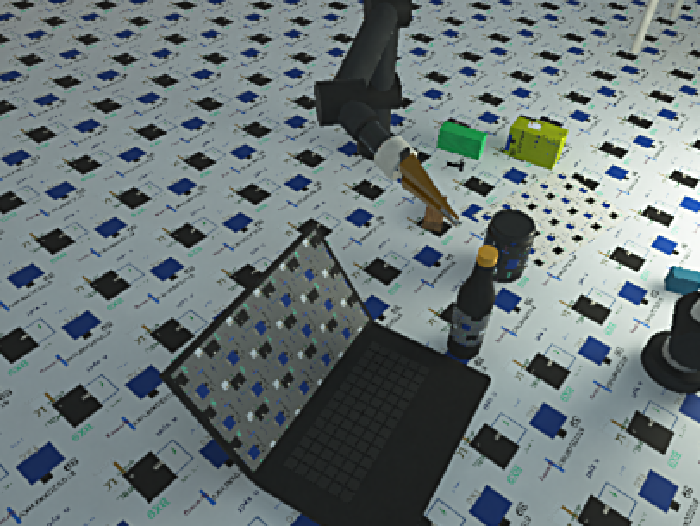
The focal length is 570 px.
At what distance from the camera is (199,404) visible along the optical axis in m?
0.76

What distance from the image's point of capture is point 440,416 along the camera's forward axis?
0.88 meters

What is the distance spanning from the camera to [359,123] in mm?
964

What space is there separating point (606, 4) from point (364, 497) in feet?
6.75

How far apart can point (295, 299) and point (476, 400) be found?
33.3cm

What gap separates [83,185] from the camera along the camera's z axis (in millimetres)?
1298

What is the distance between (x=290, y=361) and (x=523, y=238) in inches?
18.55

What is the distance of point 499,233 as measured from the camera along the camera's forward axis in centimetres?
102.7

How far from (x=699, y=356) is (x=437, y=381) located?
0.41m

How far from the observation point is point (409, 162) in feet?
3.00

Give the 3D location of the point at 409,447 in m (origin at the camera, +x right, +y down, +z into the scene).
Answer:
(0.090, 0.279, 0.846)

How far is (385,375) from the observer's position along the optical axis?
3.071 ft

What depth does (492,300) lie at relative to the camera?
2.887 ft

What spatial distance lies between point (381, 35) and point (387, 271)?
0.44 m

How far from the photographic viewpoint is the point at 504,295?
1.08 m

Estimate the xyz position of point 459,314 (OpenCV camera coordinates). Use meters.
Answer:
(0.178, 0.084, 0.909)

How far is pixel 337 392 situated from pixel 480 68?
1.21 meters

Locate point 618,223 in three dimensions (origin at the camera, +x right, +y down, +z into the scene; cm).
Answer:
(59.3, -8.7, 123.4)
